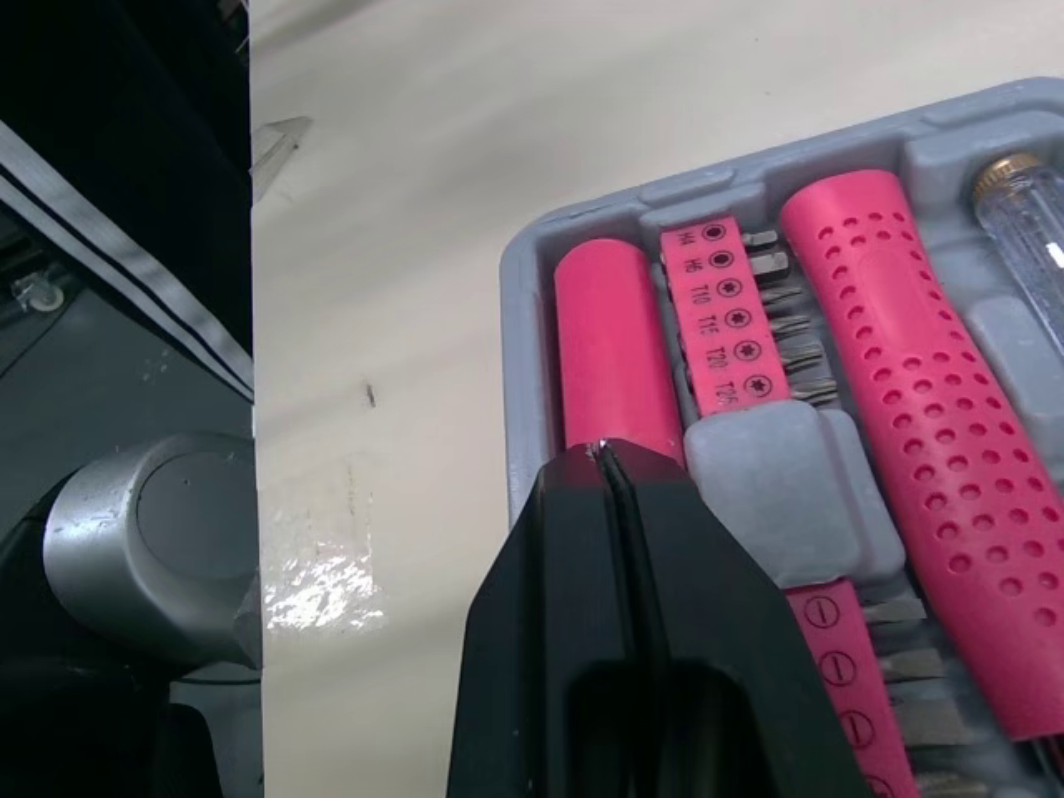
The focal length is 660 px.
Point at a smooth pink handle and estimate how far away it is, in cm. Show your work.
Position in the image: (973, 497)
Endpoints: (884, 482), (1019, 422)
Apparent span = √((1019 - 884)² + (482 - 422)²) = 148 px
True span ≈ 2.3 cm
Distance from the camera = focal length × true span / apparent span = 660 × 2.3 / 148 = 10.3 cm
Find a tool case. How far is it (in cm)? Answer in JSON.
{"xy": [936, 148], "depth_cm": 13.3}
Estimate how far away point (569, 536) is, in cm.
7.0
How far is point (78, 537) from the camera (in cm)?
25.5
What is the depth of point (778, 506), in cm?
10.8
